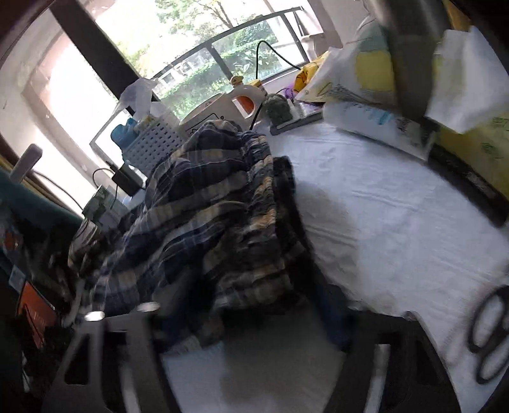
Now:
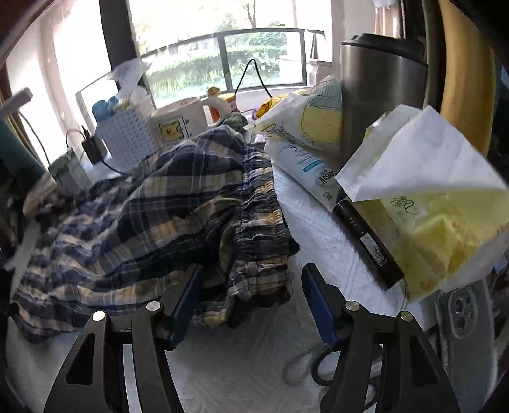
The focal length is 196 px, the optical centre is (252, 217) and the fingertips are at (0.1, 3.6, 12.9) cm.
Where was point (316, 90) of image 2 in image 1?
[361, 34]
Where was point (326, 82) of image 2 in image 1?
[367, 23]
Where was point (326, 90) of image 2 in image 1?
[372, 31]
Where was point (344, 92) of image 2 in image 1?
[387, 31]
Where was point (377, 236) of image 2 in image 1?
[478, 173]
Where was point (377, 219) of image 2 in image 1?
[471, 155]
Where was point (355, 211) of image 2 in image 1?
[447, 152]
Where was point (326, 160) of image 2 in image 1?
[391, 110]
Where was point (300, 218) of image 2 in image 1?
[389, 179]
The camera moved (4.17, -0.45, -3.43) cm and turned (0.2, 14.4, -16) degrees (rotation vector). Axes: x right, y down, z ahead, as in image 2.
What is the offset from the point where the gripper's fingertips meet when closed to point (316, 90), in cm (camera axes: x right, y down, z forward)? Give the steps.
Match in image 1: (361, 34)
Lens distortion: too large to triangulate
Depth ≈ 14.2 cm
Right of the camera ≈ 5.7 cm
Down from the camera ≈ -11.4 cm
Offset = (right, down, depth) - fingertips = (5.7, -11.4, 14.2) - (0.1, 3.6, 12.9) = (5.6, -15.0, 1.3) cm
Would the fingertips close on that exact spot? no
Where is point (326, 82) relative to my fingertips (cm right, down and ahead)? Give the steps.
Match in image 1: (367, 23)
Lens distortion: too large to triangulate
Depth ≈ 13.5 cm
Right of the camera ≈ 6.6 cm
Down from the camera ≈ -12.1 cm
Offset = (right, down, depth) - fingertips = (6.6, -12.1, 13.5) - (0.1, 3.6, 12.9) = (6.5, -15.7, 0.6) cm
Would the fingertips close on that exact spot? no
